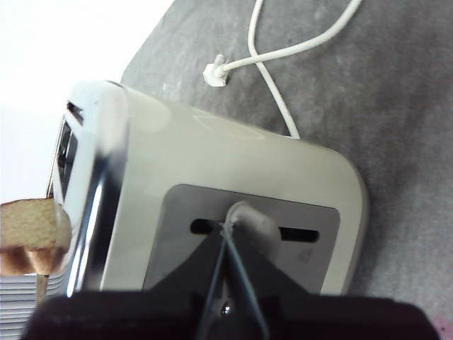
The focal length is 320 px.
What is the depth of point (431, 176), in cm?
19.5
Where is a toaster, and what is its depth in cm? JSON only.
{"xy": [150, 168], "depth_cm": 13.0}
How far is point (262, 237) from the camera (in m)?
0.14
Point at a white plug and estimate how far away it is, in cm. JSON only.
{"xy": [214, 76], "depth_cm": 43.1}
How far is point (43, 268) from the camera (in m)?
0.20
